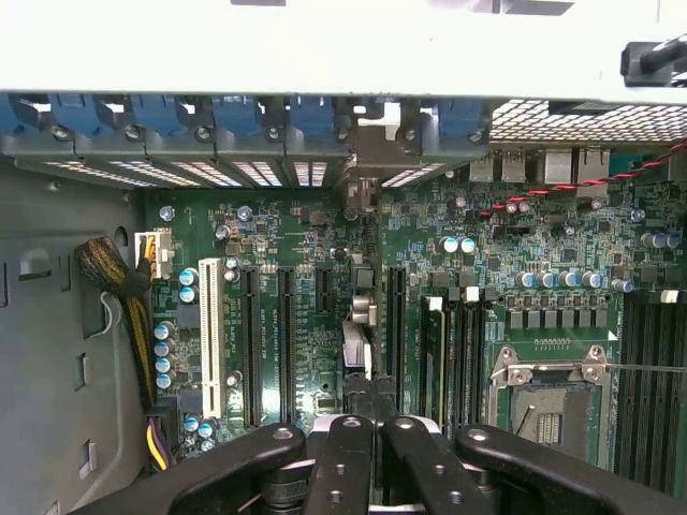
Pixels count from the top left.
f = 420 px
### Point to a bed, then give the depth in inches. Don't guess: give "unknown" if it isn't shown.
unknown

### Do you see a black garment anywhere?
No

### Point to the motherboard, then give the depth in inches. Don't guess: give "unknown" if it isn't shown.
(x=302, y=247), 9.2 inches

